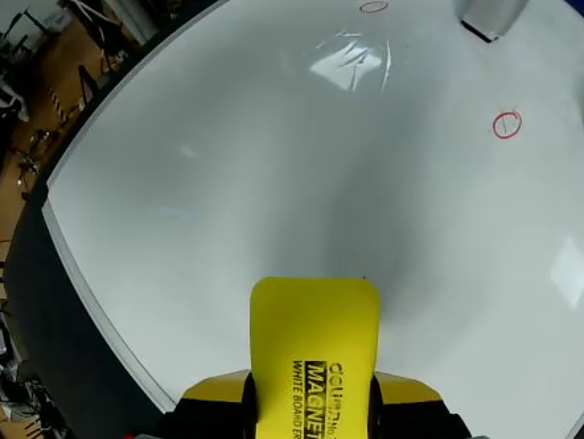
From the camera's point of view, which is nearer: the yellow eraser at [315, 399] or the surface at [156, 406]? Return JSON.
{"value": "yellow eraser at [315, 399]"}
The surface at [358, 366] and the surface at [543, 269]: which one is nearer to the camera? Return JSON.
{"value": "surface at [358, 366]"}
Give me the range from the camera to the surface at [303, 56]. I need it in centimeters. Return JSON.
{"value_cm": 20}
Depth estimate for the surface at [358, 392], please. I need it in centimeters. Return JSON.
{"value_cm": 8}
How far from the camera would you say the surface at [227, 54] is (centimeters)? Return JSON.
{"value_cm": 22}
